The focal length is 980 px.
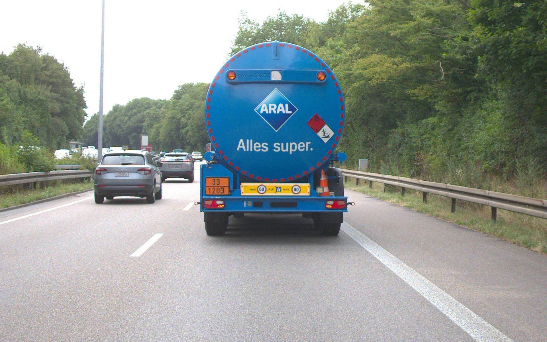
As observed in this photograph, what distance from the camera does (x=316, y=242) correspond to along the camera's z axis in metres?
16.7

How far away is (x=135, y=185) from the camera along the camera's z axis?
1082 inches

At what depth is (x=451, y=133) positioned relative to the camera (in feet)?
139

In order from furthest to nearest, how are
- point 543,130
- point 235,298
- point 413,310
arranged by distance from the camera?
point 543,130
point 235,298
point 413,310

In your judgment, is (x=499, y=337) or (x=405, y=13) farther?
(x=405, y=13)

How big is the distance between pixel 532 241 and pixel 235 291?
7449mm

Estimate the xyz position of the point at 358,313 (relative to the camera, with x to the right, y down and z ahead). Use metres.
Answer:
(0.84, 1.40, 9.41)

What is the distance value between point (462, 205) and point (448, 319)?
15.4 m

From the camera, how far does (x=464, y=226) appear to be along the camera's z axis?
20233 millimetres

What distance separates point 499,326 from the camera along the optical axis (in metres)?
8.75

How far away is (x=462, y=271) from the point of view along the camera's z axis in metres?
12.8

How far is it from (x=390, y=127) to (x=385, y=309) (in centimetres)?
4574

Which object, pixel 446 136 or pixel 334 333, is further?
pixel 446 136

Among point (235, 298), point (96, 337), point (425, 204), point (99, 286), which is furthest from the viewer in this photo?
point (425, 204)

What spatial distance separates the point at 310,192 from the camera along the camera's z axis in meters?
15.5

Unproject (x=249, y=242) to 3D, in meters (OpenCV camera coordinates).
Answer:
(-0.38, 1.28, 16.67)

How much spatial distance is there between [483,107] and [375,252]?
25.7m

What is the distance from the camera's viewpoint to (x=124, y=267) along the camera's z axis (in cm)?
1293

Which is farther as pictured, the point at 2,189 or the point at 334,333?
the point at 2,189

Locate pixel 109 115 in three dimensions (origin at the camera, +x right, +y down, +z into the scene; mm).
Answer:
(-9096, -2886, 54757)

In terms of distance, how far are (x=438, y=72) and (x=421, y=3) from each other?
9.86ft

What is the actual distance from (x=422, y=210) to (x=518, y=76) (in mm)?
8628

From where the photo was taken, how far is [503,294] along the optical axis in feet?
35.3
